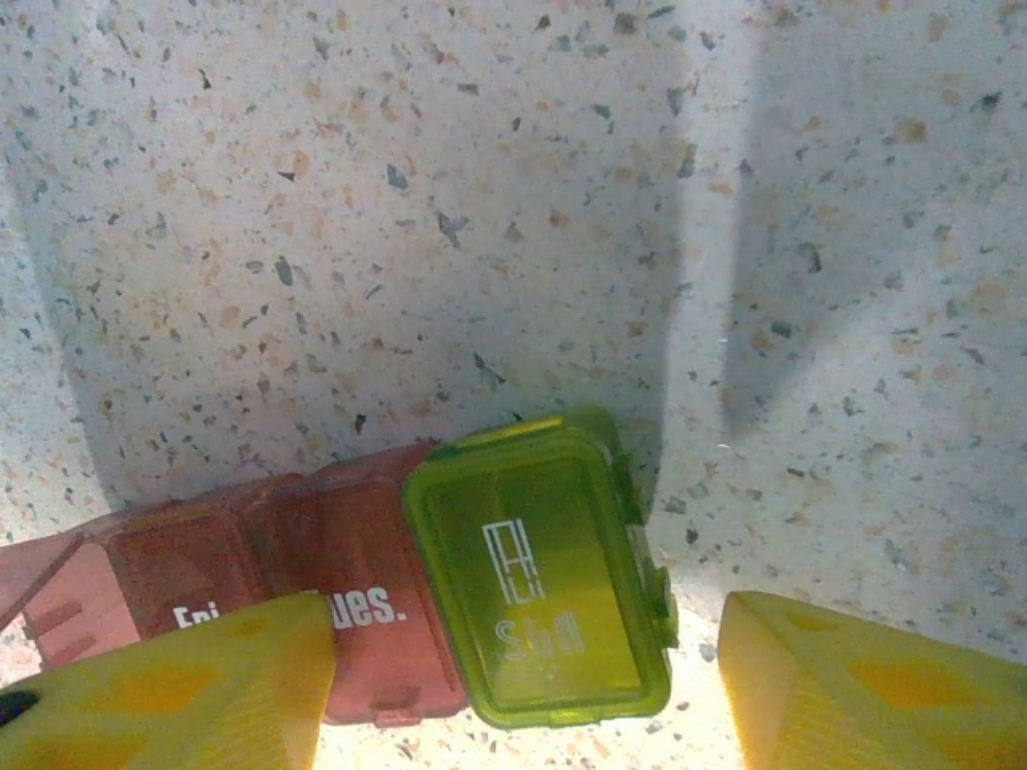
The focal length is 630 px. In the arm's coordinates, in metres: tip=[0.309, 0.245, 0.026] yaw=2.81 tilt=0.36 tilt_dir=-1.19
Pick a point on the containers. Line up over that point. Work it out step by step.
Containers: pixel (384, 594)
Going straight down, the gripper lands at: (525, 624)
Error right in the picture ~ -0.020 m
Error up in the picture ~ 0.006 m
Picture right, in the arm's axes = (cos(yaw), sin(yaw)) = (cos(2.81), sin(2.81)) = (-0.946, 0.326)
Picture up, in the arm's axes = (-sin(yaw), cos(yaw)) = (-0.326, -0.946)
Move = error right * picture right + error up * picture up = -0.020 * (-0.946, 0.326) + 0.006 * (-0.326, -0.946) = (0.017, -0.012) m
New position = tip + move = (0.309, 0.245) + (0.017, -0.012) = (0.326, 0.233) m
Length of the move = sqrt(0.017**2 + (-0.012)**2) = 0.021 m
Already lined up (within 0.02 m)? 0.021 >= 0.02, so no
